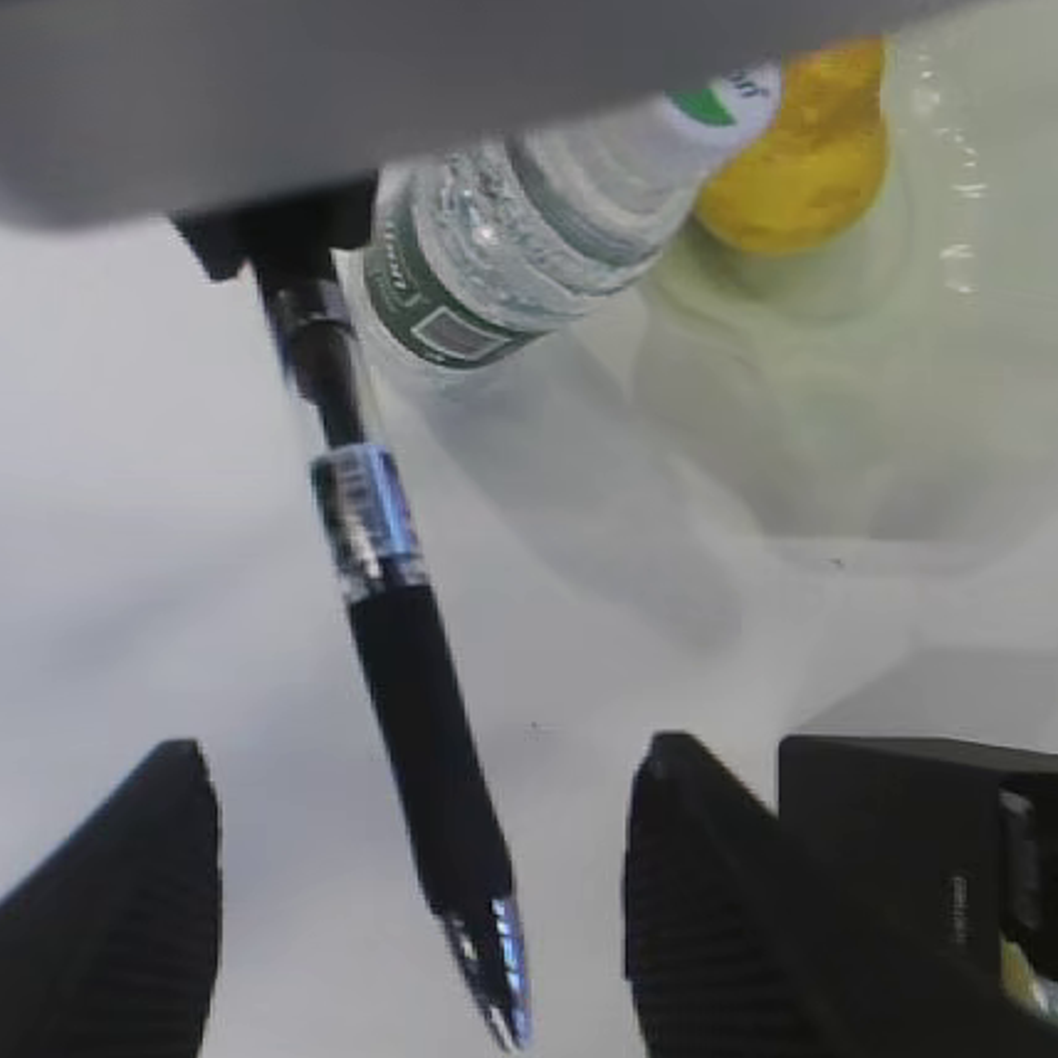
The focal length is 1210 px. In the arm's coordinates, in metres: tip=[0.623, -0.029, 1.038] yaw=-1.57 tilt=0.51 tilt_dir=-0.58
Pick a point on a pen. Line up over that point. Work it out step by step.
Pen: at (401, 636)
Where the gripper would land: (153, 597)
Offset right in the image: about 0.011 m
Offset up in the image: about 0.009 m (measured in the arm's xy plane; from this camera angle, the point appears below the landing spot)
Image right, in the arm's axes = (cos(yaw), sin(yaw)) = (cos(-1.57), sin(-1.57)) = (0.001, -1.000)
Image up, in the arm's axes = (-sin(yaw), cos(yaw)) = (1.000, 0.001)
Move = offset right * image right + offset up * image up = 0.011 * (0.001, -1.000) + 0.009 * (1.000, 0.001) = (0.009, -0.011) m
Target = tip + move = (0.623, -0.029) + (0.009, -0.011) = (0.632, -0.040) m
Distance to move = sqrt(0.009^2 + (-0.011)^2) = 0.014 m
Lined up before moving (within 0.02 m)? 0.014 < 0.02, so yes
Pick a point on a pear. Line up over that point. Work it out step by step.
Pear: at (802, 171)
Where the gripper would land: (153, 597)
Offset right in the image: about 0.195 m
Offset up in the image: about 0.130 m
Image right, in the arm's axes = (cos(yaw), sin(yaw)) = (cos(-1.57), sin(-1.57)) = (0.001, -1.000)
Image up, in the arm's axes = (-sin(yaw), cos(yaw)) = (1.000, 0.001)
Move = offset right * image right + offset up * image up = 0.195 * (0.001, -1.000) + 0.130 * (1.000, 0.001) = (0.130, -0.195) m
Target = tip + move = (0.623, -0.029) + (0.130, -0.195) = (0.753, -0.224) m
Distance to move = sqrt(0.130^2 + (-0.195)^2) = 0.234 m
Lined up before moving (within 0.02 m)? 0.234 >= 0.02, so no
